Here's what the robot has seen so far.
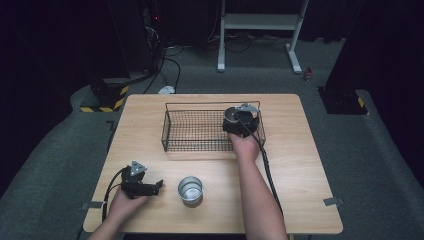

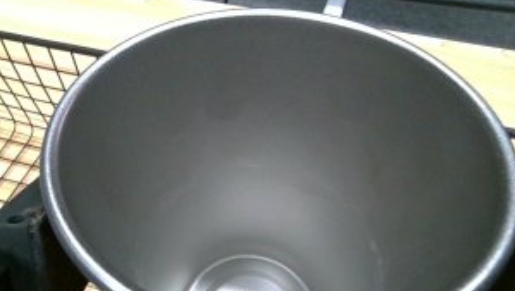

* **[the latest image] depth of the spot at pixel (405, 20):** 144.3 cm
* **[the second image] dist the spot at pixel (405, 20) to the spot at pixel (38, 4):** 138.9 cm
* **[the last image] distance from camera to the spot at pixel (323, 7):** 151.8 cm
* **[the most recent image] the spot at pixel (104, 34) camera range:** 28.9 cm
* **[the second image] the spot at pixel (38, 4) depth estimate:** 31.4 cm
